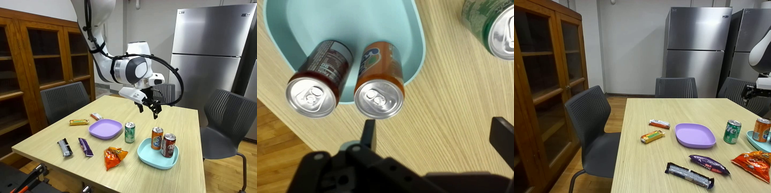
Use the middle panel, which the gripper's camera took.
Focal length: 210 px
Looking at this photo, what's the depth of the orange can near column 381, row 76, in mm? Roughly 219 millimeters.
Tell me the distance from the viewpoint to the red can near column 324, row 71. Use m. Somewhere near 0.227 meters.
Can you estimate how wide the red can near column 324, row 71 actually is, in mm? About 53 millimeters.
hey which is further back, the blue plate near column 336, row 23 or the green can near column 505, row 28 Looks like the blue plate.
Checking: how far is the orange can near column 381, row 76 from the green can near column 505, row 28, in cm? It's about 12.2 centimeters.
